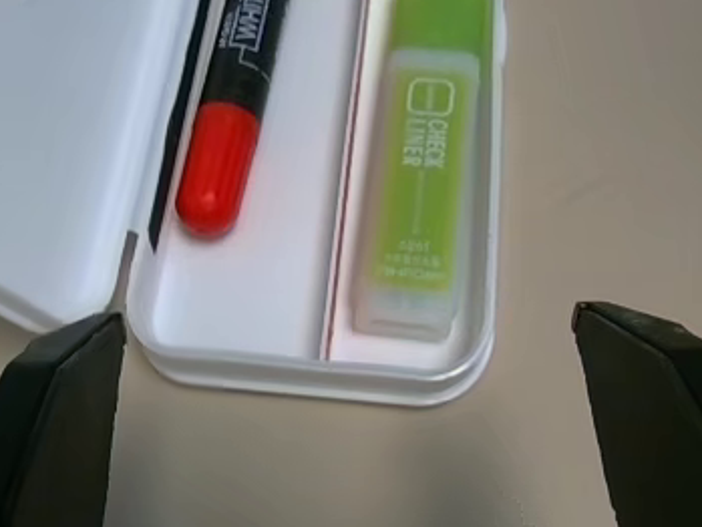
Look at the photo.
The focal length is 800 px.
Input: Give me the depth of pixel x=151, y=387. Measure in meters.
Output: Depth: 0.186 meters.
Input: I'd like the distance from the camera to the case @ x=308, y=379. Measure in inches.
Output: 7.3 inches from the camera.
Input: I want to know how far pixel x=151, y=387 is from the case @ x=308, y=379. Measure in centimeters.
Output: Approximately 3.8 centimeters.
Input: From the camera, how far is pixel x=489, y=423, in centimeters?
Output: 18.3 centimeters from the camera.
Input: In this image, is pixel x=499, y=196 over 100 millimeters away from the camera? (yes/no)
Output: yes
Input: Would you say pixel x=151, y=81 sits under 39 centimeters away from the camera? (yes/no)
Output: yes
